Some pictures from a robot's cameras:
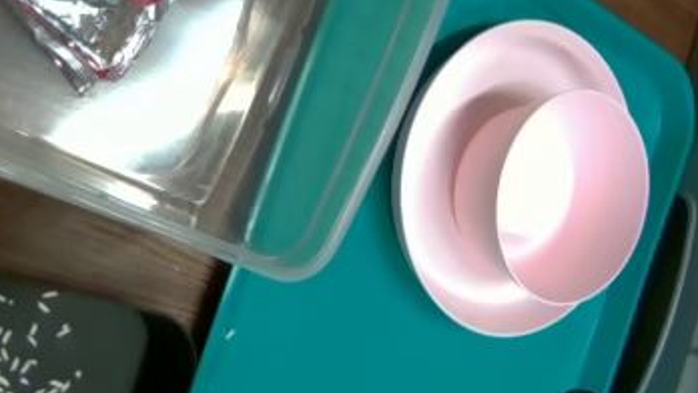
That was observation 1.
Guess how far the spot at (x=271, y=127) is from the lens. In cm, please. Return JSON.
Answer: {"estimate_cm": 33.0}
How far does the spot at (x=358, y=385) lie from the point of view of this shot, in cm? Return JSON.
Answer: {"estimate_cm": 38.3}
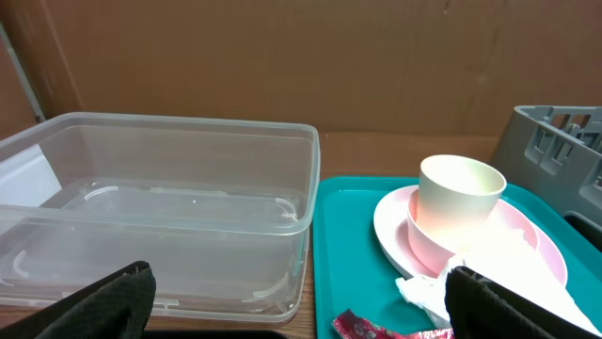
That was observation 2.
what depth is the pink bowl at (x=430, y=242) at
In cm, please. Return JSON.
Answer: {"estimate_cm": 27.2}
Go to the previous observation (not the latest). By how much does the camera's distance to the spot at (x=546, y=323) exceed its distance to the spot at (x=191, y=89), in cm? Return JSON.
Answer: {"estimate_cm": 12.0}
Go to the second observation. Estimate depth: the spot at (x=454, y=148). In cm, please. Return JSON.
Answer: {"estimate_cm": 56.5}
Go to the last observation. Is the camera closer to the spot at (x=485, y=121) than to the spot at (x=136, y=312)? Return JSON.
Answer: {"estimate": false}
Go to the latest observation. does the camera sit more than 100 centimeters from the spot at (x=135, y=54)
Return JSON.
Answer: {"estimate": false}
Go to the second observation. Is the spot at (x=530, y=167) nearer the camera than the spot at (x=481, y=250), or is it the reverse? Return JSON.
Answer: {"estimate": "spot at (x=481, y=250)"}
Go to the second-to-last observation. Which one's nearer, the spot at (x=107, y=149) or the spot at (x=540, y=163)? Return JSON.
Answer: {"estimate": "spot at (x=107, y=149)"}
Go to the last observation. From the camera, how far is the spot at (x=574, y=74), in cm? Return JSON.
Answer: {"estimate_cm": 54.9}
